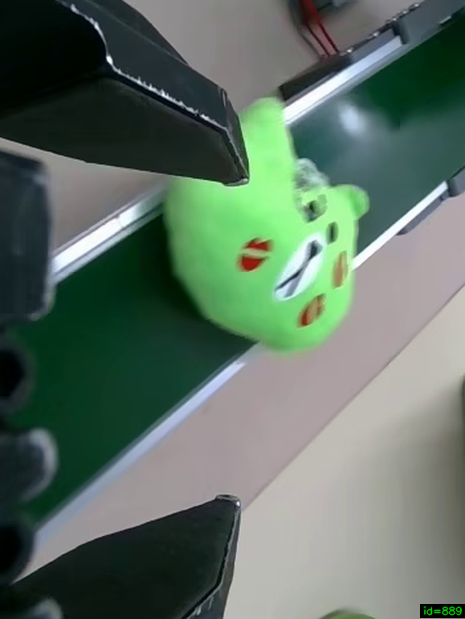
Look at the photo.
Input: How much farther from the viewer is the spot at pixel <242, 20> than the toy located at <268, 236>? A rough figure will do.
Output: about 0.09 metres
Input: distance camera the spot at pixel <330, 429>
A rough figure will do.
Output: about 0.37 metres
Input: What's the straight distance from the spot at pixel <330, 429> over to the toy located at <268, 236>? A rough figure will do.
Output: about 0.22 metres
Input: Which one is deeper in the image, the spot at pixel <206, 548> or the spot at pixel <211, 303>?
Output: the spot at pixel <211, 303>
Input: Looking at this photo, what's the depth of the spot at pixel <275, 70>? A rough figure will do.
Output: about 0.30 metres
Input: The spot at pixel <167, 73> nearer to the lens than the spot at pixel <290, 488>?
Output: yep
